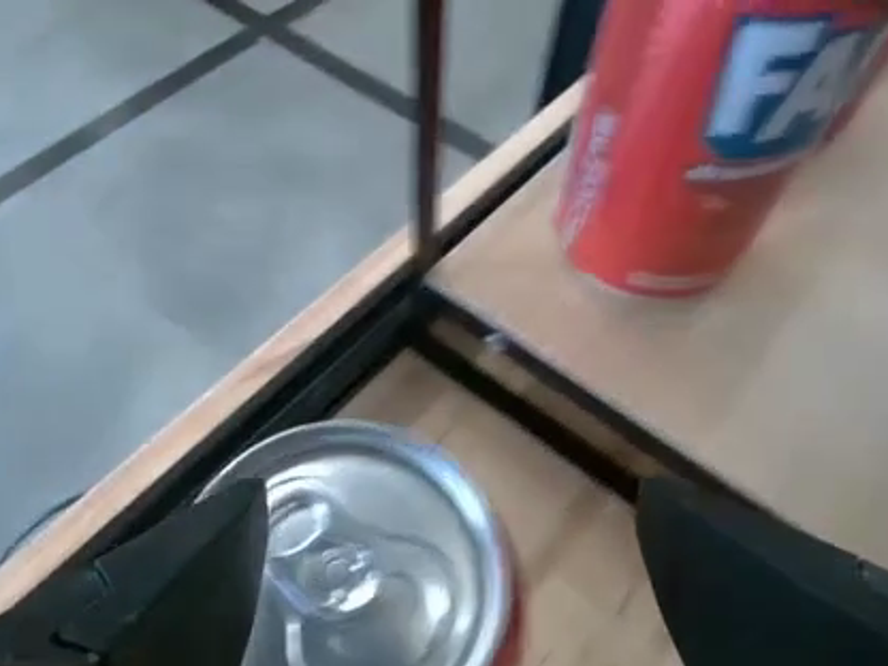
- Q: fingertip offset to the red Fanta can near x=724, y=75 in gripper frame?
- 6.6 cm right, 7.0 cm up and 7.8 cm forward in the gripper frame.
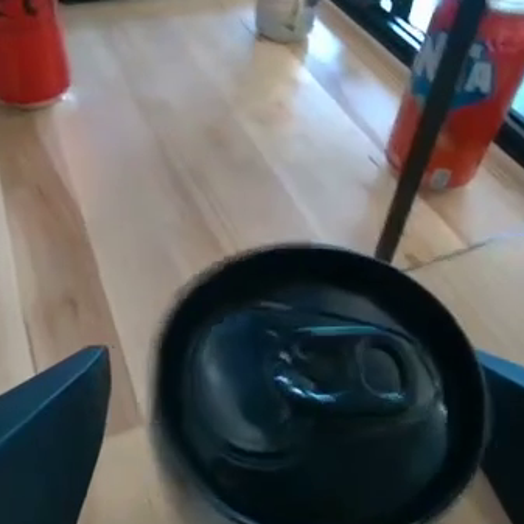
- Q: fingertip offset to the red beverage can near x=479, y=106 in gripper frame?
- 12.8 cm right, 4.8 cm up and 22.1 cm forward in the gripper frame.
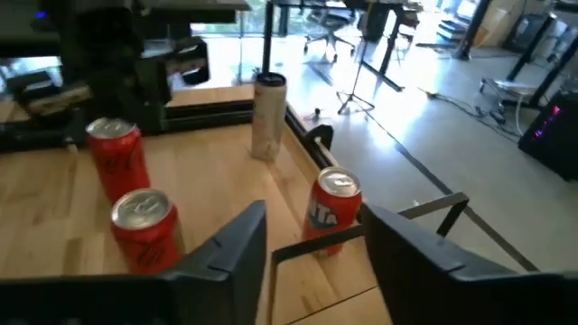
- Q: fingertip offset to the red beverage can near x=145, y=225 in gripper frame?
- 15.5 cm left, 10.0 cm down and 14.7 cm forward in the gripper frame.
